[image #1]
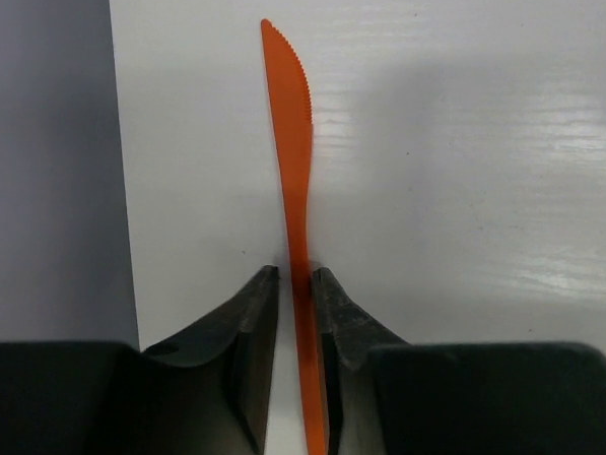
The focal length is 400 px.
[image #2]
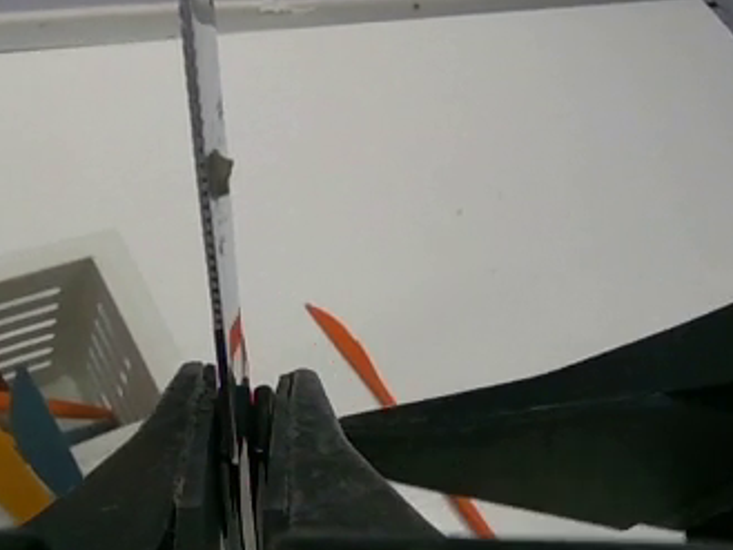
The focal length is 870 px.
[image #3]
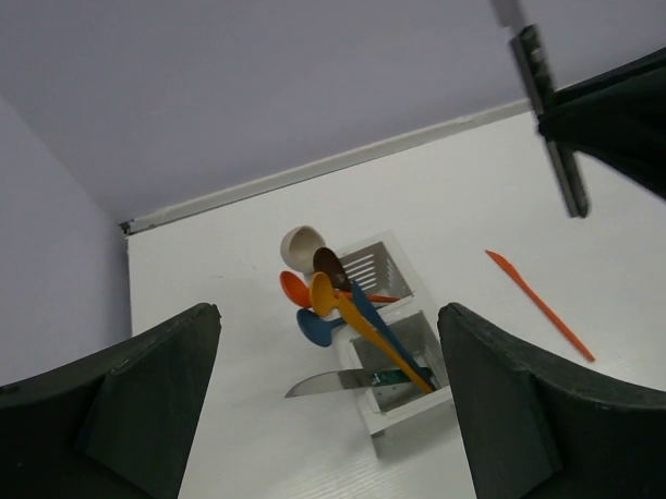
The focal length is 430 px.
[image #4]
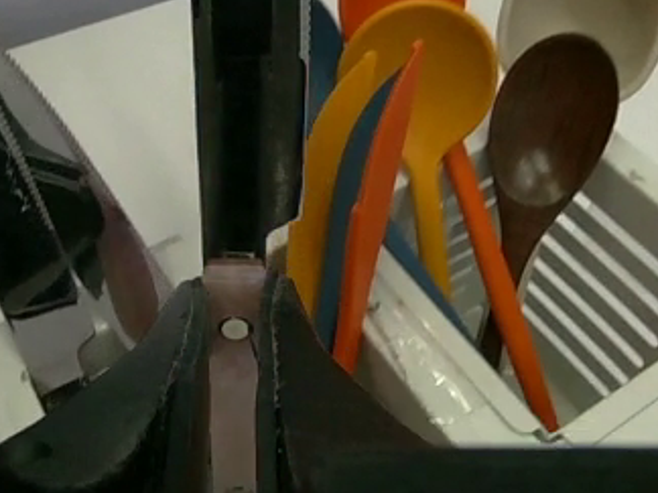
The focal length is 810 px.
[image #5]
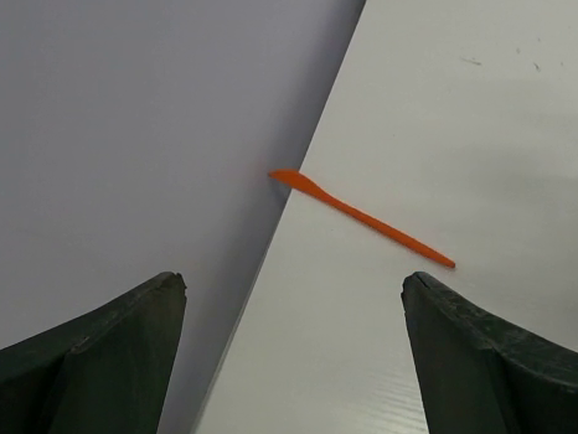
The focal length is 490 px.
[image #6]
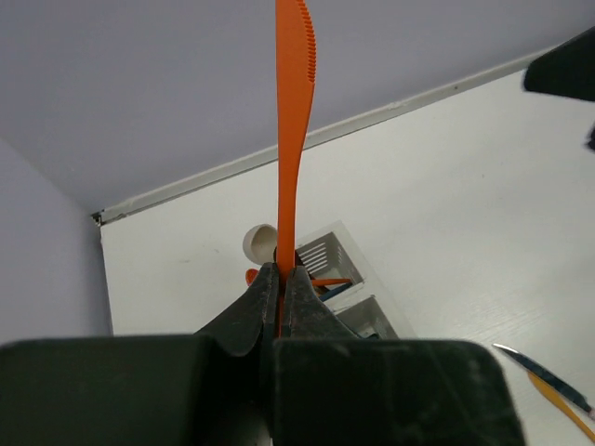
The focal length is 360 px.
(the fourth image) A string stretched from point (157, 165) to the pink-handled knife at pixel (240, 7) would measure 28.1 cm.
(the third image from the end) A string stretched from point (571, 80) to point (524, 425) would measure 9.4 cm.
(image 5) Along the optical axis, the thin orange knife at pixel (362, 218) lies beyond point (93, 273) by 9.5 cm.
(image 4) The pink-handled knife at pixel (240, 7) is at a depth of 11.8 cm.
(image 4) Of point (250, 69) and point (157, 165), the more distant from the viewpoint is point (157, 165).
